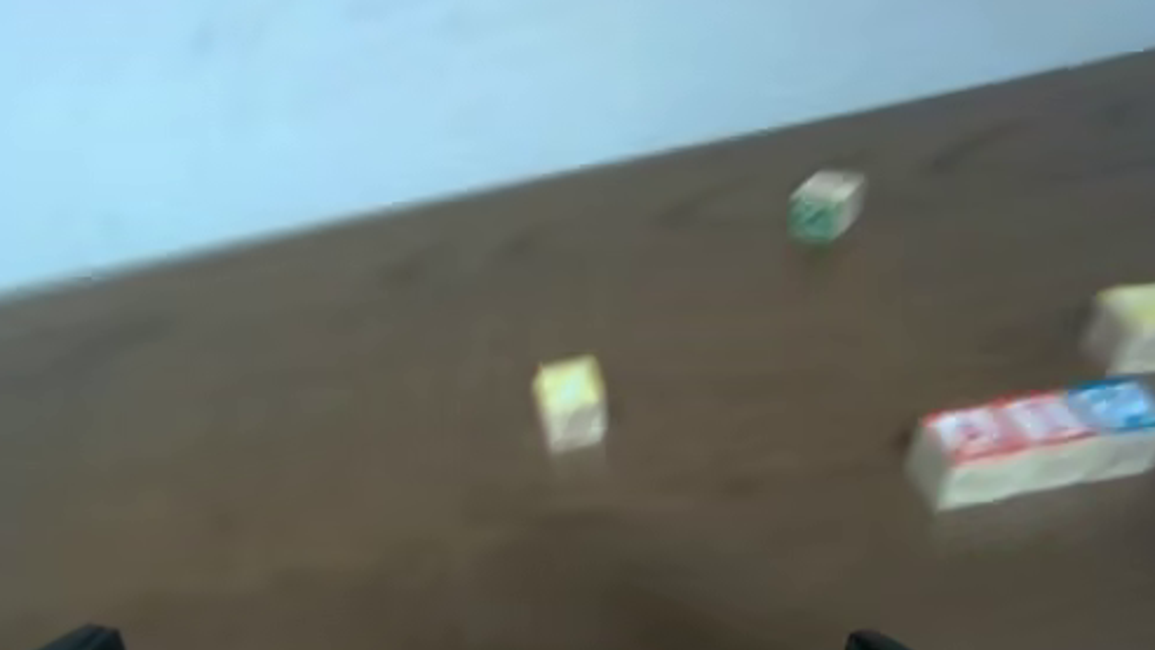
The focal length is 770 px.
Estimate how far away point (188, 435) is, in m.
0.459
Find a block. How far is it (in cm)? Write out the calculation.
Position in the image: (1153, 317)
Edges: (1145, 284), (1152, 370)
Size in the image = sqrt((1152 - 1145)**2 + (370 - 284)**2) = 86 px
Physical size ~ 4.1 cm
Distance = focal length * physical size / size in the image = 770 * 4.1 / 86 = 36.7 cm
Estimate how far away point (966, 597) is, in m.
0.296
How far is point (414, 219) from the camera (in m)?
0.606
